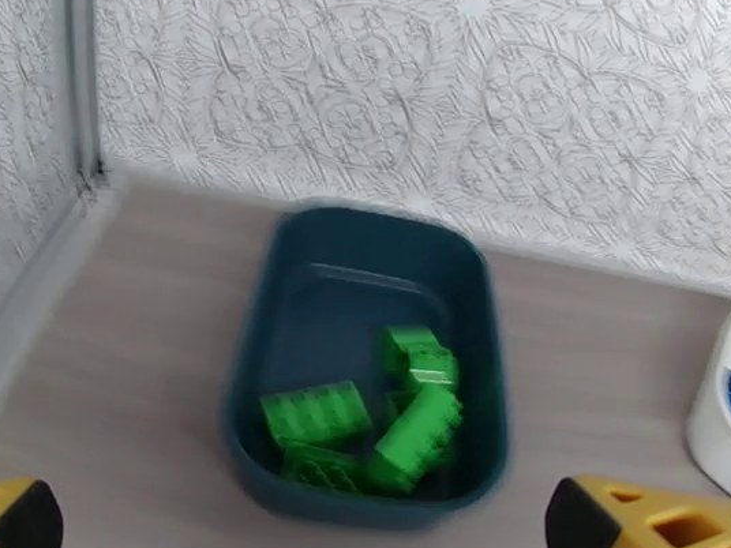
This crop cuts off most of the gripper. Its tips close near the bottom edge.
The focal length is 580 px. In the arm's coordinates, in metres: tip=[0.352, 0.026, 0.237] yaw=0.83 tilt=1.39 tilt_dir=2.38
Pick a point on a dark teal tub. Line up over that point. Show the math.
Dark teal tub: at (363, 228)
Spot straight below the gripper: below the picture
Gap right in the picture ≈ 0.077 m
Gap up in the picture ≈ 0.317 m
Picture right, in the arm's axes = (cos(yaw), sin(yaw)) = (cos(0.83), sin(0.83)) = (0.675, 0.738)
Picture up, in the arm's axes = (-sin(yaw), cos(yaw)) = (-0.738, 0.675)
Move = gap right * picture right + gap up * picture up = 0.077 * (0.675, 0.738) + 0.317 * (-0.738, 0.675) = (-0.182, 0.271) m
New position = tip + move = (0.352, 0.026) + (-0.182, 0.271) = (0.170, 0.297) m
Distance to move = sqrt((-0.182)^2 + 0.271^2) = 0.326 m
Lined up already (within 0.02 m)? 0.326 >= 0.02, so no
